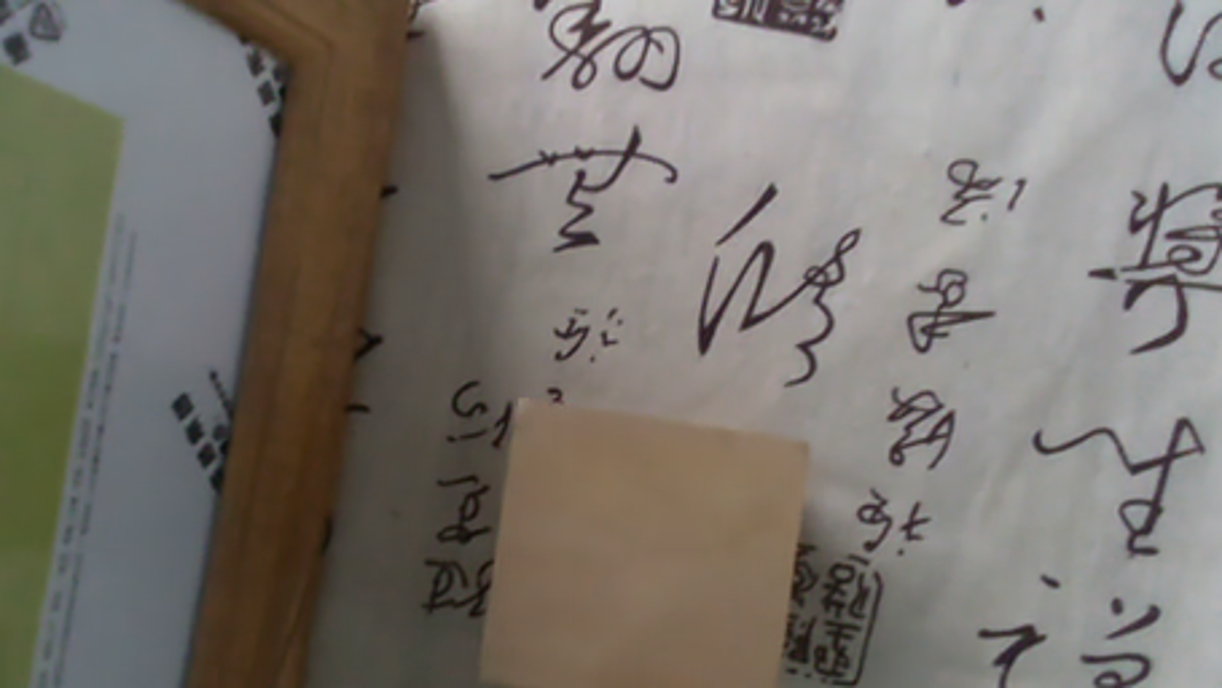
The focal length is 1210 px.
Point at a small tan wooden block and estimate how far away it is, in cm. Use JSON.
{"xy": [651, 514], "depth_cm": 25.6}
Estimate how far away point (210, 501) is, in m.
0.286
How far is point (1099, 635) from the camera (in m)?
0.302
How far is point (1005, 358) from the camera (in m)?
0.305
